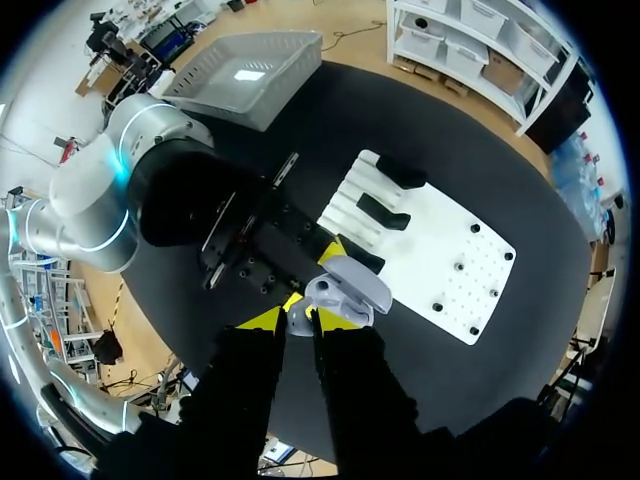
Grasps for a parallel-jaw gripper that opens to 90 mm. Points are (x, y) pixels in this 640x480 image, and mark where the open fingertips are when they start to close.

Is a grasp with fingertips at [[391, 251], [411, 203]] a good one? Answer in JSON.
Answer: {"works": true}

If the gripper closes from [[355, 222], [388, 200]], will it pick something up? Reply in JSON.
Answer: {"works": true}

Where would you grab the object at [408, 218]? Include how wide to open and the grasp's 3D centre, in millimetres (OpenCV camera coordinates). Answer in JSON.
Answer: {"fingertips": [[372, 229], [388, 202]], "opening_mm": 42, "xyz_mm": [92, -22, 254]}

